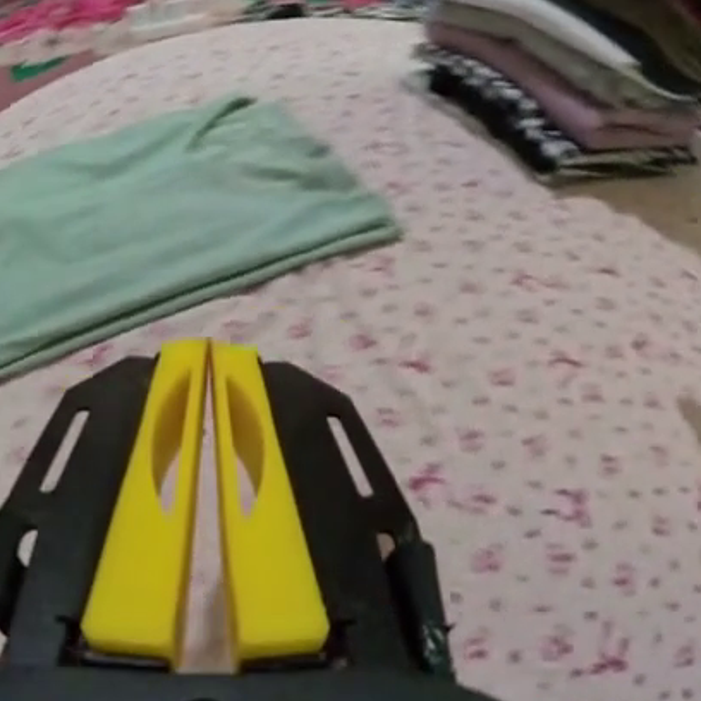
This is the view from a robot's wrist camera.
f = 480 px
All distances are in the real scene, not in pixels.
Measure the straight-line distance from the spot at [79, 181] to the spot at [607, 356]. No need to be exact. 43 centimeters
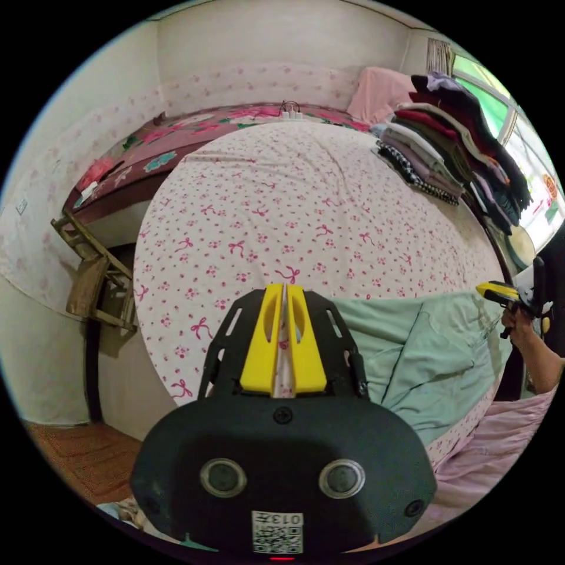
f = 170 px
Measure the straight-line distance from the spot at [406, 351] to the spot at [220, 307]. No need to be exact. 23 centimeters
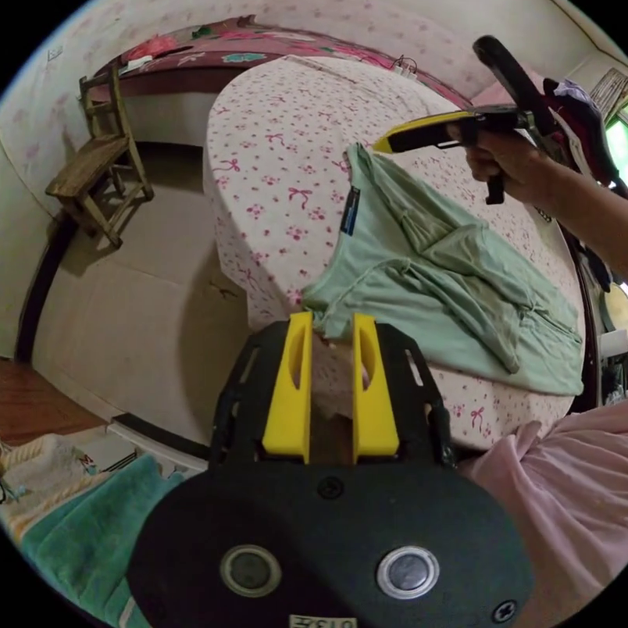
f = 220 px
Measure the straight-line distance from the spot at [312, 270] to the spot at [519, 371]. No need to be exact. 29 centimeters
